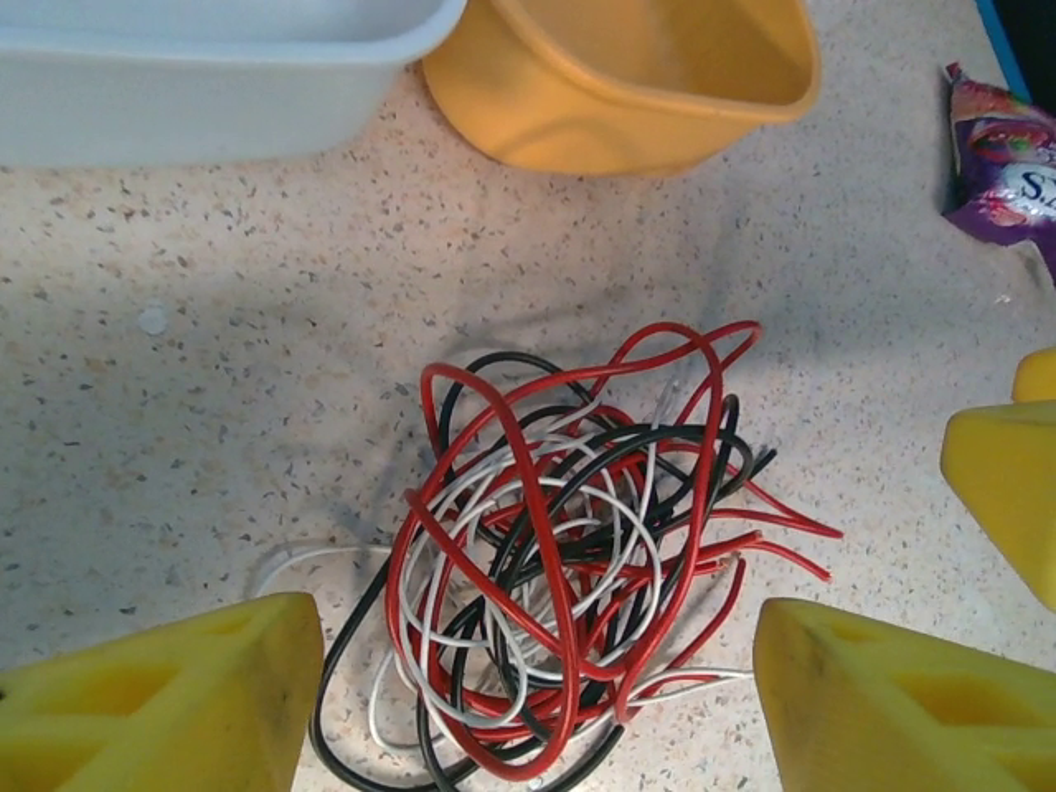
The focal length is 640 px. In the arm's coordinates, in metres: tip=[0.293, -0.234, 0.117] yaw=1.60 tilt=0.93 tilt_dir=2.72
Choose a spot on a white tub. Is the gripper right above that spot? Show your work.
White tub: pixel (108, 81)
Spot straight below the gripper: (352, 623)
Error right in the image: about -0.077 m
Error up in the image: about 0.108 m
Image right, in the arm's axes = (cos(yaw), sin(yaw)) = (cos(1.60), sin(1.60)) = (-0.029, 1.000)
Image up, in the arm's axes = (-sin(yaw), cos(yaw)) = (-1.000, -0.029)
Move = error right * image right + error up * image up = -0.077 * (-0.029, 1.000) + 0.108 * (-1.000, -0.029) = (-0.106, -0.080) m
Goal = tip + move = (0.293, -0.234) + (-0.106, -0.080) = (0.187, -0.314) m
Distance to move = sqrt((-0.106)^2 + (-0.080)^2) = 0.133 m
Lined up (within 0.02 m)? 0.133 >= 0.02, so no
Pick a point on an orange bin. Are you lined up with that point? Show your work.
Orange bin: pixel (563, 86)
Spot straight below the gripper: (352, 623)
Error right in the image: about 0.032 m
Error up in the image: about 0.152 m
Image right, in the arm's axes = (cos(yaw), sin(yaw)) = (cos(1.60), sin(1.60)) = (-0.029, 1.000)
Image up, in the arm's axes = (-sin(yaw), cos(yaw)) = (-1.000, -0.029)
Move = error right * image right + error up * image up = 0.032 * (-0.029, 1.000) + 0.152 * (-1.000, -0.029) = (-0.153, 0.028) m
Goal = tip + move = (0.293, -0.234) + (-0.153, 0.028) = (0.140, -0.206) m
Distance to move = sqrt((-0.153)^2 + 0.028^2) = 0.156 m
Lined up (within 0.02 m)? 0.156 >= 0.02, so no
